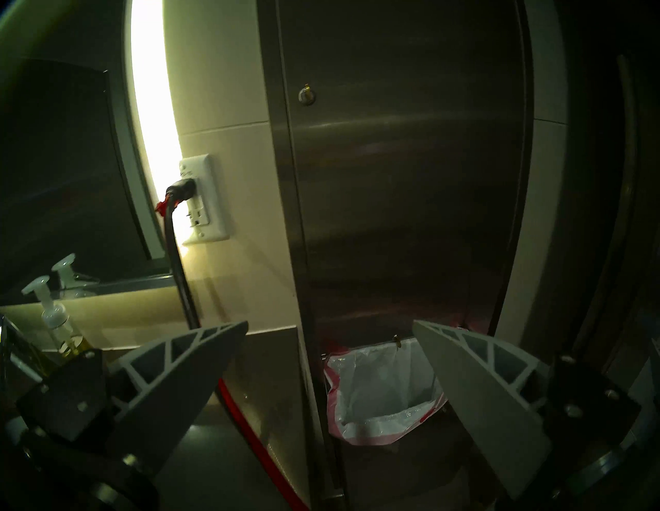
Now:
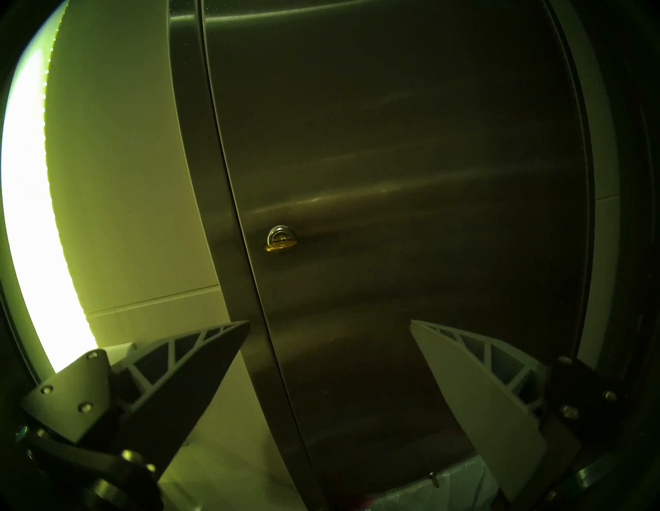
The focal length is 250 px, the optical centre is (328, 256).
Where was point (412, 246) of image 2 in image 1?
[383, 114]
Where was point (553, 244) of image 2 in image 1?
[489, 136]
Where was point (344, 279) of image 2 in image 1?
[340, 127]
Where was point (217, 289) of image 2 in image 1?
[267, 123]
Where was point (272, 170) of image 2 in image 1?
[305, 56]
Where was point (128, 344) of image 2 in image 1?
[205, 155]
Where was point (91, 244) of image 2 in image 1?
[191, 90]
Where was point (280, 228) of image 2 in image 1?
[308, 87]
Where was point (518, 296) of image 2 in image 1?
[457, 167]
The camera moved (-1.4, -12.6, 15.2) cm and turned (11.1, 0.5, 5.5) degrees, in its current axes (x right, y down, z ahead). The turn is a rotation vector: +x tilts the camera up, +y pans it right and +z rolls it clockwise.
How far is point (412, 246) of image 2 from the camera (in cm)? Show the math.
Match in image 1: (383, 114)
Lens distortion: too large to triangulate
Depth by eye ~ 20.5 cm
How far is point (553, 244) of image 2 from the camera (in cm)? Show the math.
Match in image 1: (489, 136)
Lens distortion: too large to triangulate
Depth by eye ~ 24.1 cm
